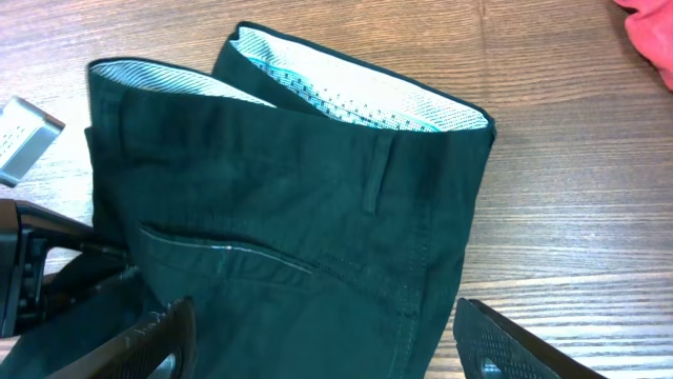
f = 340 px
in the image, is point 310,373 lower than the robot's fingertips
Yes.
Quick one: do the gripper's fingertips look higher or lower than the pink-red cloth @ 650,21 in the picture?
The gripper's fingertips are lower in the picture.
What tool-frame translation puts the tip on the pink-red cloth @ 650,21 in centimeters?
Shift 20.9 centimetres right, 7.8 centimetres up and 18.1 centimetres forward.
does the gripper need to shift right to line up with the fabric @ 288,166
No.
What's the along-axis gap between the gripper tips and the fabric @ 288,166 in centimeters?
Around 15.3 centimetres to go.
